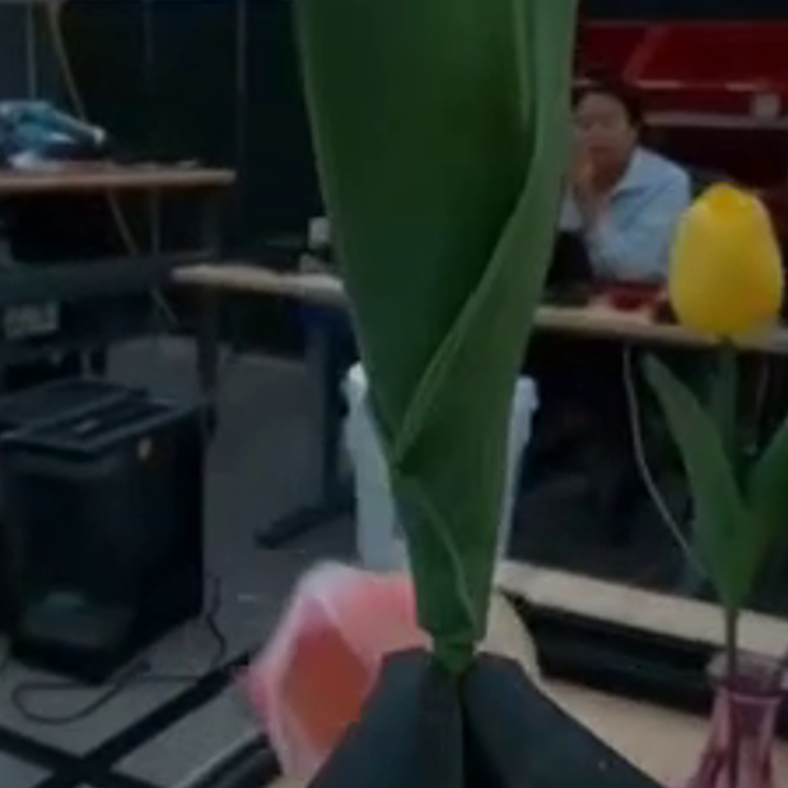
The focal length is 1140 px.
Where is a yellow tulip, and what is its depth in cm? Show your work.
Location: (730, 281)
Edge pixels: (726, 187), (726, 334)
Size in pixels = 334 - 187 = 147 px
True size ≈ 4.6 cm
Depth = focal length × true size / size in pixels = 1140 × 4.6 / 147 = 35.7 cm
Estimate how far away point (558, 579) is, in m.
0.884
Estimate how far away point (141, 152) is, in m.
4.277
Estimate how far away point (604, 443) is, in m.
3.372
